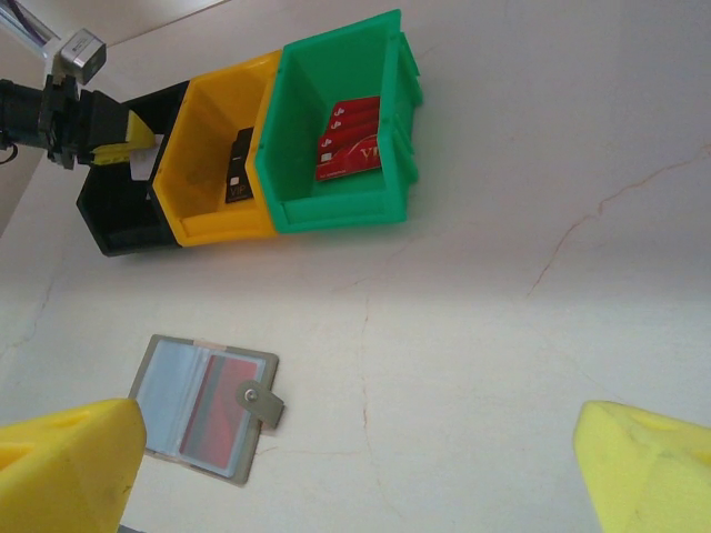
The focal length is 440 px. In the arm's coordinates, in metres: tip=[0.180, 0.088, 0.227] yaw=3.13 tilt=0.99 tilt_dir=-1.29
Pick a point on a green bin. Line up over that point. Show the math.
Green bin: at (361, 60)
Where the gripper would land: (499, 461)
Error right in the image ≈ -0.069 m
Error up in the image ≈ 0.338 m
Image right, in the arm's axes = (cos(yaw), sin(yaw)) = (cos(3.13), sin(3.13)) = (-1.000, 0.012)
Image up, in the arm's axes = (-sin(yaw), cos(yaw)) = (-0.012, -1.000)
Move = error right · image right + error up · image up = -0.069 · (-1.000, 0.012) + 0.338 · (-0.012, -1.000) = (0.065, -0.339) m
Goal = tip + move = (0.180, 0.088) + (0.065, -0.339) = (0.245, -0.251) m
Length of the move = √(0.065² + (-0.339)²) = 0.345 m
Lined up before moving (within 0.02 m)? 0.345 ≥ 0.02, so no
